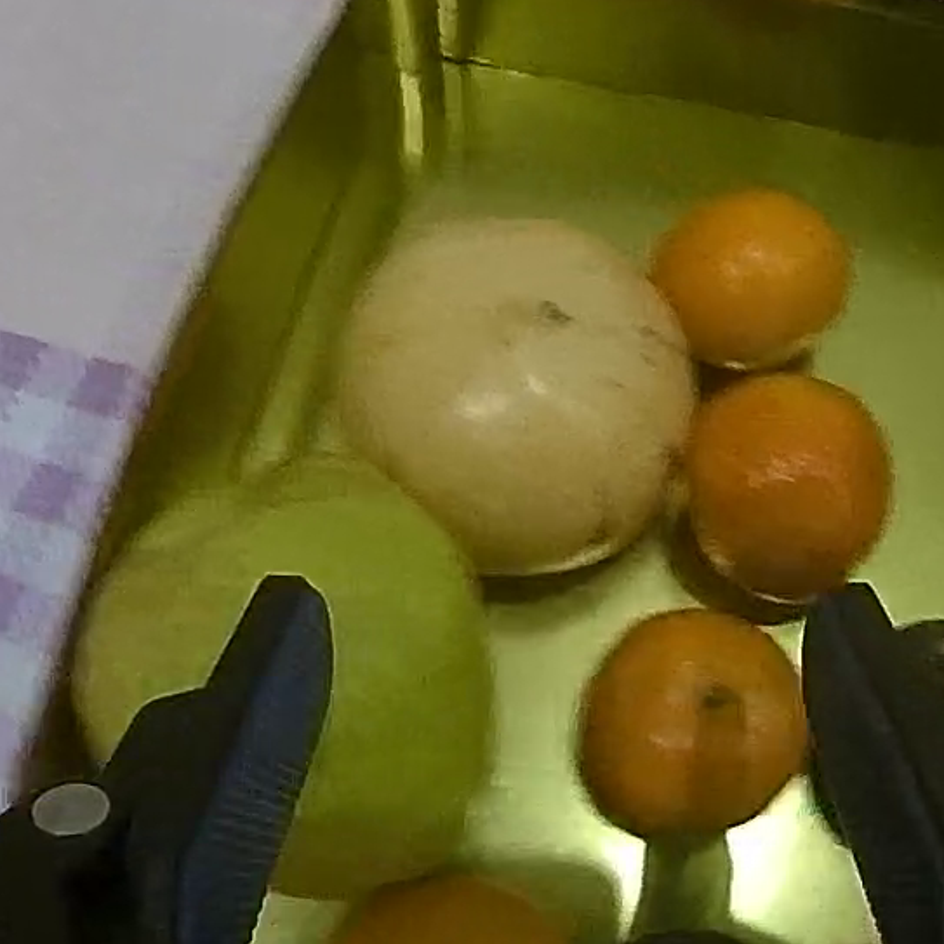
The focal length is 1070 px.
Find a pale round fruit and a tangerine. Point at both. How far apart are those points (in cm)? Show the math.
Pale round fruit: at (513, 381), depth ≈ 17.1 cm
Tangerine: at (696, 720), depth ≈ 16.0 cm
Gap across the image ≈ 6.1 cm
Depth gap = 17.1 − 16.0 = 1.1 cm
Straight-line distance = √(gap across the image² + depth gap²) = √(6.1² + 1.1²) = 6.2 cm
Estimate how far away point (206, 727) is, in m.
0.085
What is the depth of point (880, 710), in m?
0.088
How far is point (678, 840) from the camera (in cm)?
17.7
